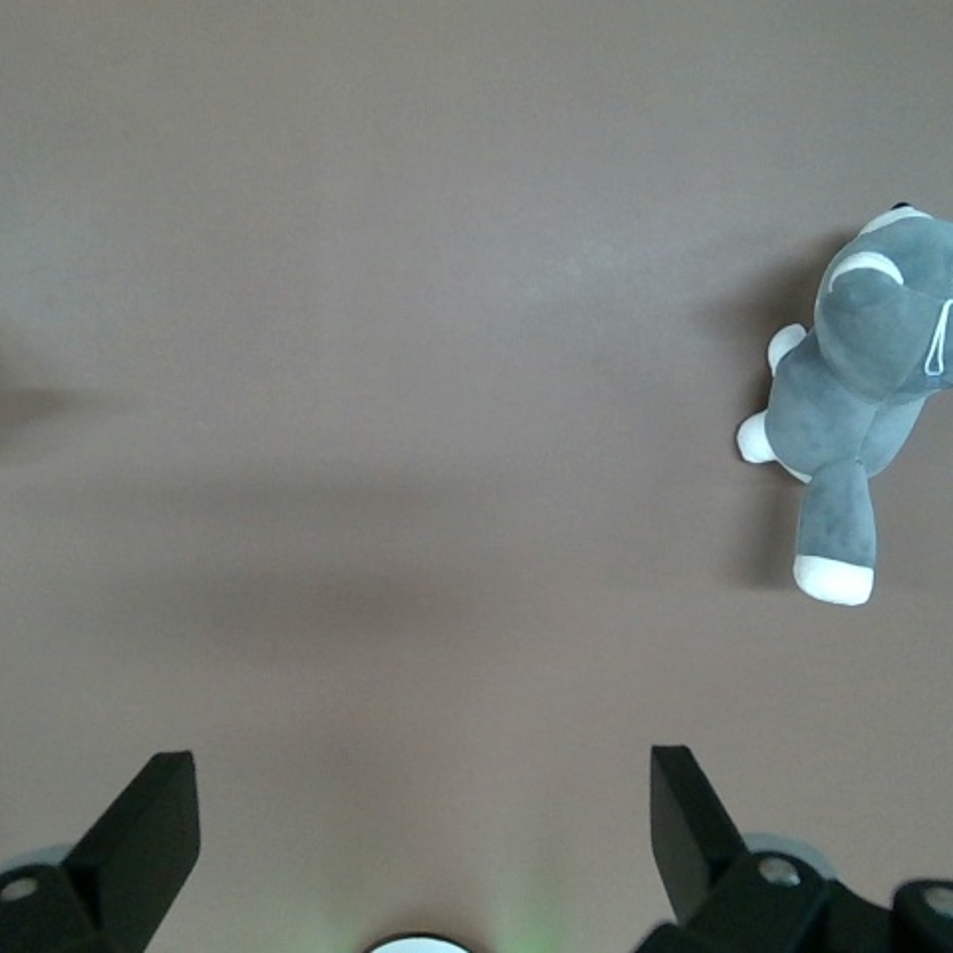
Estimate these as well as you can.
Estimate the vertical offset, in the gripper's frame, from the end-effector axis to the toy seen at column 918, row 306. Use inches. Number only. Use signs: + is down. -5.1
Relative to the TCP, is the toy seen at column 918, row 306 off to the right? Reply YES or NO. YES
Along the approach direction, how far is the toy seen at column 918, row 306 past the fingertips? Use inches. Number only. 12.2
